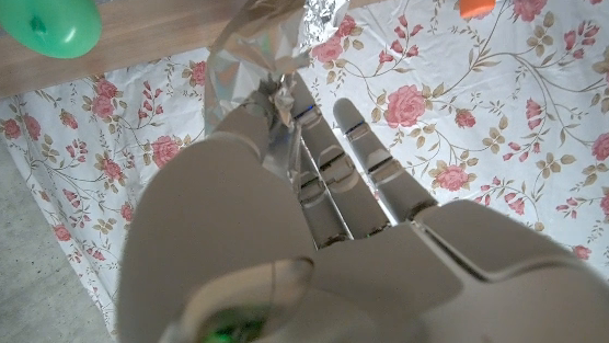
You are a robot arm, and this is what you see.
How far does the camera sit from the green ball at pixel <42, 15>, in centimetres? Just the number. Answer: 19.3
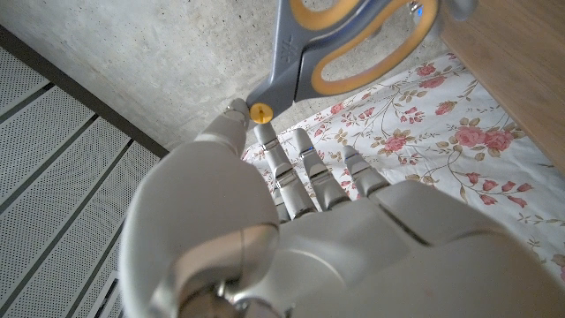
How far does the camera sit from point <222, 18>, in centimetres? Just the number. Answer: 75.9
